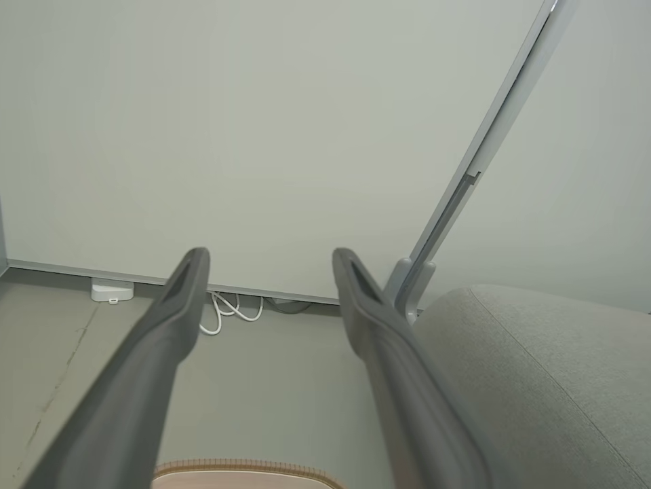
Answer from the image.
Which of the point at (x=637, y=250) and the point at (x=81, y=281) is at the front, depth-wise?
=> point at (x=81, y=281)
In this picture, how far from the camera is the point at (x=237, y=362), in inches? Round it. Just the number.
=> 28
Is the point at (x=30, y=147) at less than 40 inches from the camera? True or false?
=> True
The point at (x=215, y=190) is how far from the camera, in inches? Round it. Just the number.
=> 26
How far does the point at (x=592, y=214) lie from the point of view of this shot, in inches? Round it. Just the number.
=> 39
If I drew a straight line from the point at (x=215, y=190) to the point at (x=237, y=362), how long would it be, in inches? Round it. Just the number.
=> 15
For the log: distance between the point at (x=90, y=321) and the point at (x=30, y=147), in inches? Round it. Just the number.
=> 15
